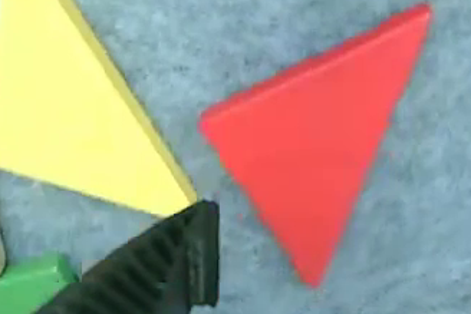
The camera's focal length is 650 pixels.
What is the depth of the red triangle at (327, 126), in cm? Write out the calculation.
True size ≈ 3.9 cm
Endpoints: (244, 90), (377, 148)
Size in the image = √((377 - 244)² + (148 - 90)²) = 145 px
Distance = focal length · true size / size in the image = 650 · 3.9 / 145 = 17.5 cm
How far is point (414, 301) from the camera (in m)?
0.211
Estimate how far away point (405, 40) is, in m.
0.160
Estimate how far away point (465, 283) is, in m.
0.207
